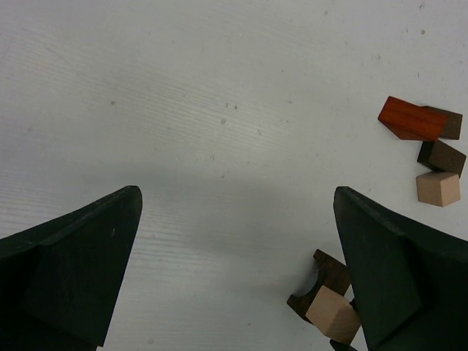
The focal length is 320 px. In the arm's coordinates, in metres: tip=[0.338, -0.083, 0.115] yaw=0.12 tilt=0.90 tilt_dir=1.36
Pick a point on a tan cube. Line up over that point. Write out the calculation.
Tan cube: at (437, 189)
Going straight down, the gripper lands at: (183, 185)
Offset right in the image ~ 0.266 m
Offset up in the image ~ -0.012 m
Image right, in the arm's axes = (cos(yaw), sin(yaw)) = (cos(0.12), sin(0.12)) = (0.993, 0.120)
Image up, in the arm's axes = (-sin(yaw), cos(yaw)) = (-0.120, 0.993)
Move = offset right * image right + offset up * image up = 0.266 * (0.993, 0.120) + (-0.012) * (-0.120, 0.993) = (0.266, 0.020) m
Target = tip + move = (0.338, -0.083) + (0.266, 0.020) = (0.604, -0.063) m
Distance to move = sqrt(0.266**2 + 0.020**2) = 0.267 m
Lined up before moving (within 0.02 m)? 0.267 >= 0.02, so no
